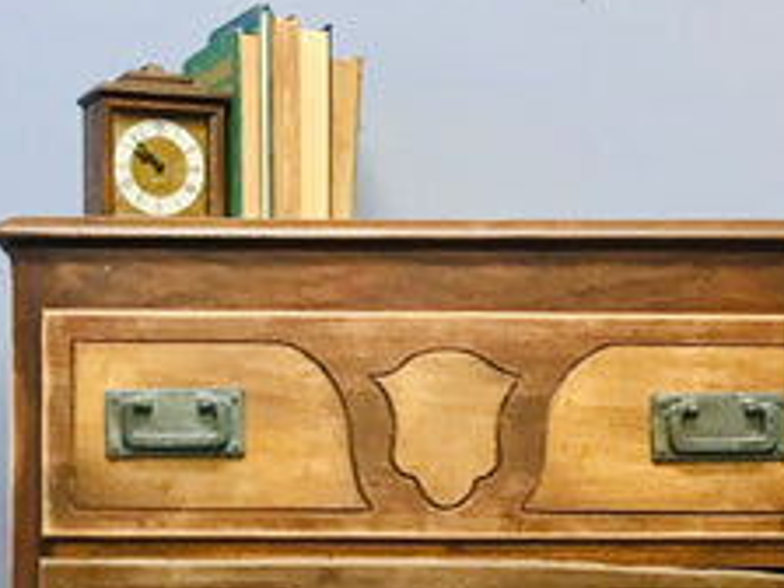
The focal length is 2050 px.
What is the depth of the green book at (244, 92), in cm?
194.7
